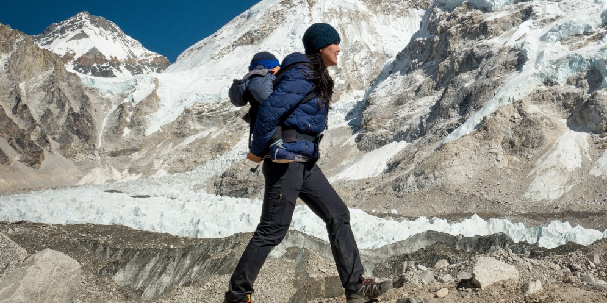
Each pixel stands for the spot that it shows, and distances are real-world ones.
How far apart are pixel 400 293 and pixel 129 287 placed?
18.9ft

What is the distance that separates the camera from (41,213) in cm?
2009

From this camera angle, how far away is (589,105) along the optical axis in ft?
120

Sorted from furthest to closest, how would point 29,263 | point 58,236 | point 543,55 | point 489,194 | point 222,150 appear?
point 222,150 > point 543,55 > point 489,194 > point 58,236 > point 29,263

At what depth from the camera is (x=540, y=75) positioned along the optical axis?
133ft

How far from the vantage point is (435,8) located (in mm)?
68082

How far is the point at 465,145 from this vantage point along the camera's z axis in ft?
125

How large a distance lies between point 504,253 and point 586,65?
122ft

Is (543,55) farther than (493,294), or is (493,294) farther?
(543,55)

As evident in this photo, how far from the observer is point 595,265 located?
737 cm

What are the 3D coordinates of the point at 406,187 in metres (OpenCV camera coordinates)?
(6.97, 2.43, 36.88)

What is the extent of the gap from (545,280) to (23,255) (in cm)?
673

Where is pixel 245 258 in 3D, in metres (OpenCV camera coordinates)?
(-0.47, 0.86, 4.38)

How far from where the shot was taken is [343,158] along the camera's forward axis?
56.2 metres

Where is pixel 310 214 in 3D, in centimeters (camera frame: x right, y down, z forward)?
(22, 192, 1666)

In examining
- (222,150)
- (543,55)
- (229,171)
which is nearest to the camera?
(543,55)

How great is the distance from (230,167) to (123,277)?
170ft

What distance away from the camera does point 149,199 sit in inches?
879

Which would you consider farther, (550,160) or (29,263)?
(550,160)

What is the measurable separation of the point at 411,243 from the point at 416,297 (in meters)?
8.48

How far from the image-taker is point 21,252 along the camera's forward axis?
7.44m

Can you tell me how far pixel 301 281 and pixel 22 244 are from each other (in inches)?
323

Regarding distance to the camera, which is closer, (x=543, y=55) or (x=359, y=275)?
(x=359, y=275)
